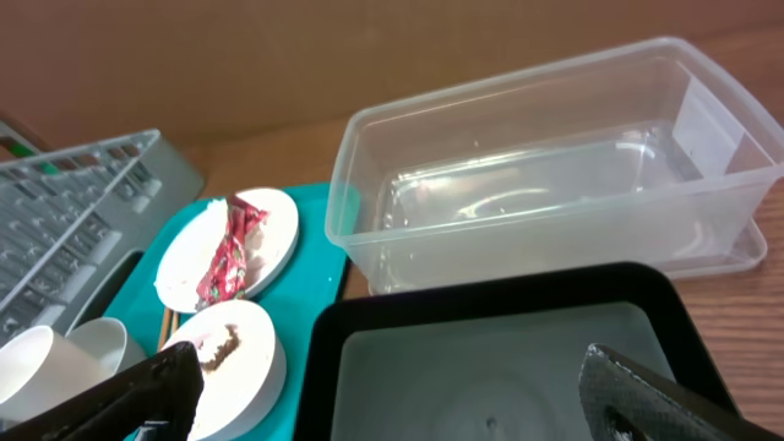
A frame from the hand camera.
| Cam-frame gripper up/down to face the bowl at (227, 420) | Down. |
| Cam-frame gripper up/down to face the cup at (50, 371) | Down. |
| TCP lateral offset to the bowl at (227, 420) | 12 centimeters left. |
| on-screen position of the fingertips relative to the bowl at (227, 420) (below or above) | Above. |
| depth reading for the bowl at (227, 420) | 29 centimeters. |
